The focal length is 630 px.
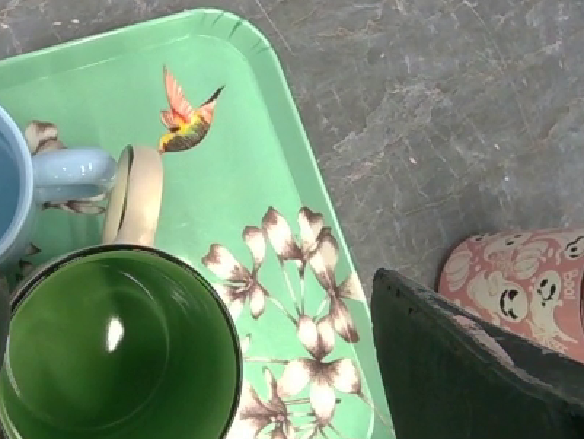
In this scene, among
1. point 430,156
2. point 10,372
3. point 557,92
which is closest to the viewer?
point 10,372

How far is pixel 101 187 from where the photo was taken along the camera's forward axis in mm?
309

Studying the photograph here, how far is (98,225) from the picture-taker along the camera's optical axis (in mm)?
346

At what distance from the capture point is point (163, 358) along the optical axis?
306 mm

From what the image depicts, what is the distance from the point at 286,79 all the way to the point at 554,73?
0.22 metres

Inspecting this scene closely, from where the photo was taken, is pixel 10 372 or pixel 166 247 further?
pixel 166 247

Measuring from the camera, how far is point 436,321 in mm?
114

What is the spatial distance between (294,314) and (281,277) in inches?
0.95

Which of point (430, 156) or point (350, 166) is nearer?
point (350, 166)

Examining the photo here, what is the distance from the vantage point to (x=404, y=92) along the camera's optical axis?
0.45 m

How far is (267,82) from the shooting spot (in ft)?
1.29

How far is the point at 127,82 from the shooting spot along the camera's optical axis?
1.184ft

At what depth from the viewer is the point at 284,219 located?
39.7 centimetres

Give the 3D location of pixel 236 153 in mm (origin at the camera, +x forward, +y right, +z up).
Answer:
(387, -35, 40)

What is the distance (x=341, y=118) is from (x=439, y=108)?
78 mm

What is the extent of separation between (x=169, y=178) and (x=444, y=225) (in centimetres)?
19.8

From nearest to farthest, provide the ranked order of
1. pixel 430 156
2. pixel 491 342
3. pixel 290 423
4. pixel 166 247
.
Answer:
1. pixel 491 342
2. pixel 166 247
3. pixel 290 423
4. pixel 430 156

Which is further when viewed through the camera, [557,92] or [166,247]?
[557,92]

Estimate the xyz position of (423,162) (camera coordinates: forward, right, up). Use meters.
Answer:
(0.451, 0.087, 0.039)

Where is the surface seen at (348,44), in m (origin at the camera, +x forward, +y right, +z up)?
(0.432, 0.036, 0.118)

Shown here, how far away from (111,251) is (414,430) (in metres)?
0.15

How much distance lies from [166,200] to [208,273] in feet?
0.16

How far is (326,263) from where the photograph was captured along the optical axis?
0.41 metres
